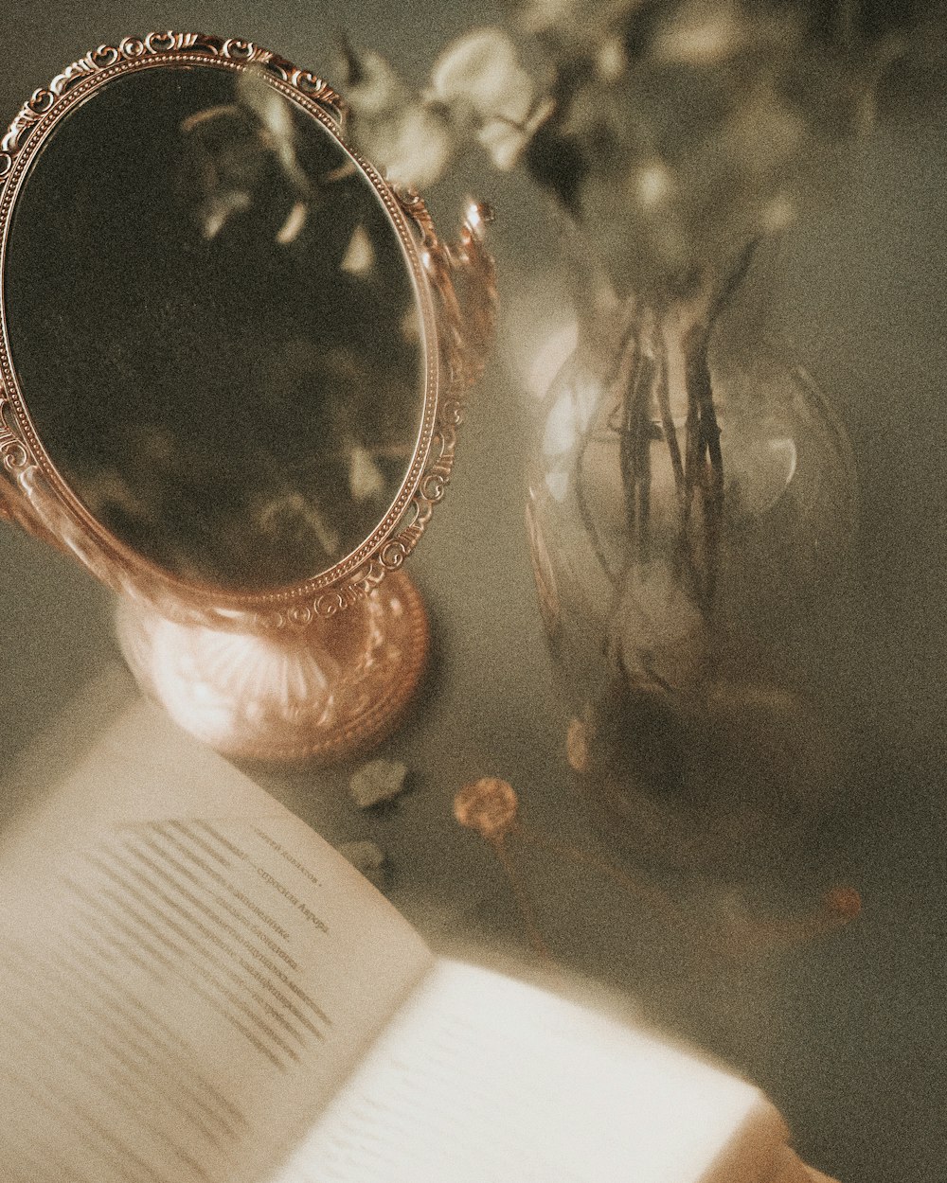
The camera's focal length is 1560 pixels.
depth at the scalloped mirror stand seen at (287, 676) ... 20.4 in.
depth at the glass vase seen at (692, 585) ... 18.7 in.
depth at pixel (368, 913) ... 18.5 in.
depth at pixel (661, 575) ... 18.7 in.
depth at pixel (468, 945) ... 19.0 in.
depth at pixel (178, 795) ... 18.8 in.
